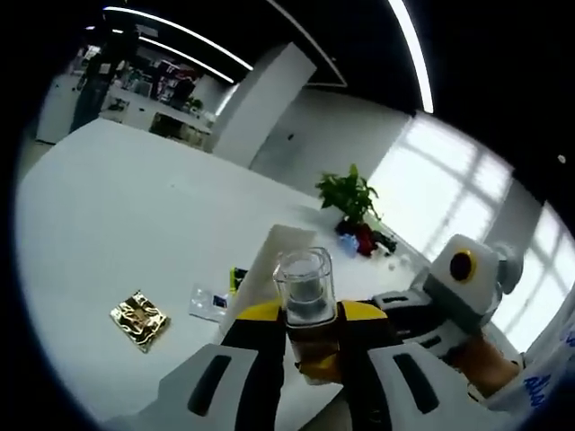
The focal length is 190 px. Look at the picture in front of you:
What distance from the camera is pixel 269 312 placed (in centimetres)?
9.2

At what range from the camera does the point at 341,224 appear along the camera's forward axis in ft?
3.64

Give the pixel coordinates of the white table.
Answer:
[108, 215]

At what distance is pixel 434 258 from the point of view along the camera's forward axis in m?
1.80

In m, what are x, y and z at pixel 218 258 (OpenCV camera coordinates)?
(-0.169, 0.071, 0.337)

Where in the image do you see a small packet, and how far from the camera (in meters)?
(209, 303), 0.234 meters

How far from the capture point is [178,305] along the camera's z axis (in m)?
0.20

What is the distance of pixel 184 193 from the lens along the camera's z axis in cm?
44.6

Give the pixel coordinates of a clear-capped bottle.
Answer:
[307, 304]

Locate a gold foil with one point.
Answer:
(137, 317)

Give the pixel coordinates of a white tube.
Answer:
(269,265)

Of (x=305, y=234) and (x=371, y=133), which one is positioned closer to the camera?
(x=305, y=234)

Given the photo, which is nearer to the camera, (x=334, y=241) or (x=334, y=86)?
(x=334, y=241)

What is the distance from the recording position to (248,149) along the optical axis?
2.65m

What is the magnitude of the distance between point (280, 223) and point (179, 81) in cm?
371.7

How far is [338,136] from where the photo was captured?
2.55 metres

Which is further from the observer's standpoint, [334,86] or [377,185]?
[334,86]

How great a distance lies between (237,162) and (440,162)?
9.278 feet

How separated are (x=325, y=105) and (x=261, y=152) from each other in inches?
55.23

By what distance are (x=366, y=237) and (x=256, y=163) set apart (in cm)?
281.7

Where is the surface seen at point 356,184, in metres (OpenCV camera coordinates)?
(0.284, -0.208, 1.041)

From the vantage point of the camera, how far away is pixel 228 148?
2423mm
